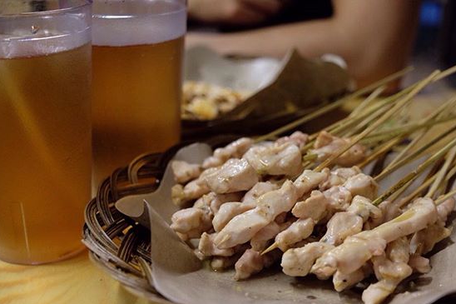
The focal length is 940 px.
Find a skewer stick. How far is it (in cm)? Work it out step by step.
Position in the image: (334, 105)
Opposite edges: (255, 142), (412, 68)
Apparent span = √((412 − 255)² + (142 − 68)²) = 174 px
Real span ≈ 12.9 cm
Depth = focal length × real span ÷ apparent span = 940 × 12.9 ÷ 174 = 69.7 cm
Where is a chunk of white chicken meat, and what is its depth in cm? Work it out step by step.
Position in the image: (376, 240)
Opposite edges: (314, 273), (434, 206)
Apparent span = √((434 − 314)² + (273 − 206)²) = 137 px
Real span ≈ 7.7 cm
Depth = focal length × real span ÷ apparent span = 940 × 7.7 ÷ 137 = 52.8 cm
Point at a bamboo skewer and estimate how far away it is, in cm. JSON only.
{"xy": [389, 116], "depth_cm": 63.6}
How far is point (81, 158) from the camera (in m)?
0.600
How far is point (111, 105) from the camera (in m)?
0.655
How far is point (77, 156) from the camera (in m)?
0.595
